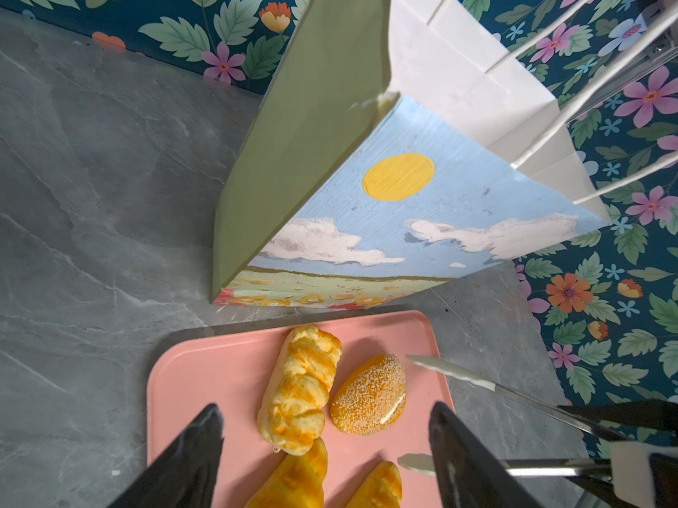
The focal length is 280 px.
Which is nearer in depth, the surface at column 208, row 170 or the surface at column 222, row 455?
the surface at column 222, row 455
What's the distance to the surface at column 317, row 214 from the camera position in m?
about 0.139 meters
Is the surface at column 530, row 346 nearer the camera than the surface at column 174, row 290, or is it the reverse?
the surface at column 174, row 290
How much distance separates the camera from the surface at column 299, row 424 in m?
about 0.256 meters
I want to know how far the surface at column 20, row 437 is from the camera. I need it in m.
about 0.187 meters
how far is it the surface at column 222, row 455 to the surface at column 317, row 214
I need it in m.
about 0.236 meters
